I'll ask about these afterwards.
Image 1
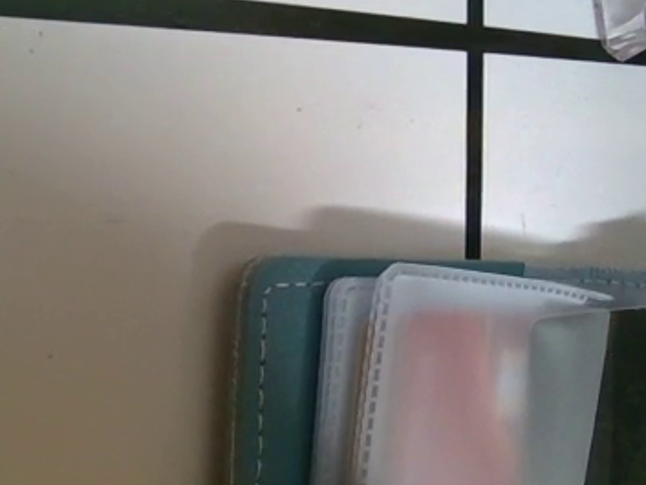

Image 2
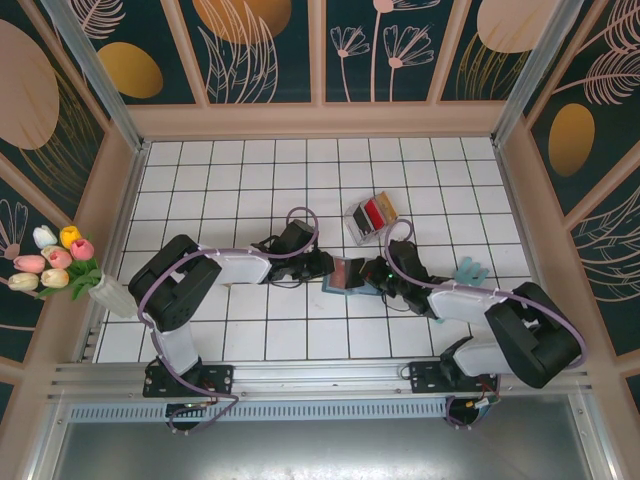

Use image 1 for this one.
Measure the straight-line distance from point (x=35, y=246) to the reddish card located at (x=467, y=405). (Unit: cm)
approx 6.3 centimeters
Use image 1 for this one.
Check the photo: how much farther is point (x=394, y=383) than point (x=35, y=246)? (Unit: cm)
2.1 centimeters.
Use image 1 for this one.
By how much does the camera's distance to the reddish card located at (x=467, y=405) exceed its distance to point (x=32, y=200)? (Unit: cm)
The gap is 3.0 centimeters.
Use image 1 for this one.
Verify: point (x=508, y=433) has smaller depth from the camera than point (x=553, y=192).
Yes
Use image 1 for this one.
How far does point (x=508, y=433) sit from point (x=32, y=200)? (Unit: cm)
It comes to 7.6 centimeters.
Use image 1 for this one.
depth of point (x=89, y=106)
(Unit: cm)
Roughly 7.7 centimeters from the viewpoint.
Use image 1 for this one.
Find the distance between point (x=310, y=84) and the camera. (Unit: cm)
It's 9.5 centimeters away.
